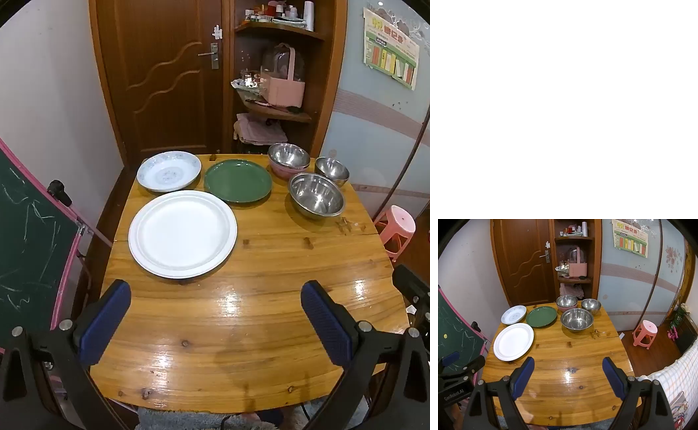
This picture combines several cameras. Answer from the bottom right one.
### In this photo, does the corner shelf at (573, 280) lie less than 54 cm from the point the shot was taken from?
no

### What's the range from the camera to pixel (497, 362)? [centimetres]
roughly 35.2 cm

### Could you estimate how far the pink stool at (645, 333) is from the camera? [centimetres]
roughly 95.3 cm

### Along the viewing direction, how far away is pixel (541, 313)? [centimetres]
roughly 55.2 cm

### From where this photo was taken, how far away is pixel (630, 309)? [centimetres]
roughly 102.0 cm

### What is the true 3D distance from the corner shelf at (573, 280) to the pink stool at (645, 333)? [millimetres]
roughly 1028 mm

